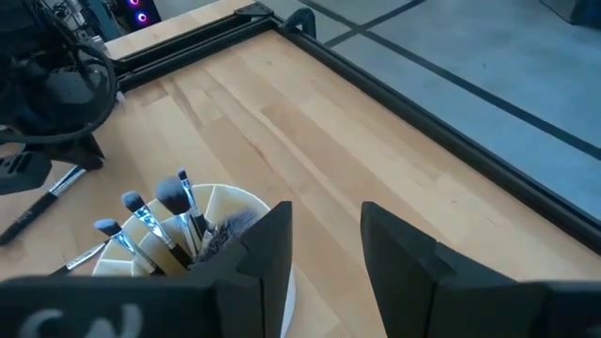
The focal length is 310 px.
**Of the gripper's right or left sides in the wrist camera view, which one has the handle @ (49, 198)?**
Left

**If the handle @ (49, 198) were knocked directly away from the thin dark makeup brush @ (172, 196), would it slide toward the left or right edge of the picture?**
Left

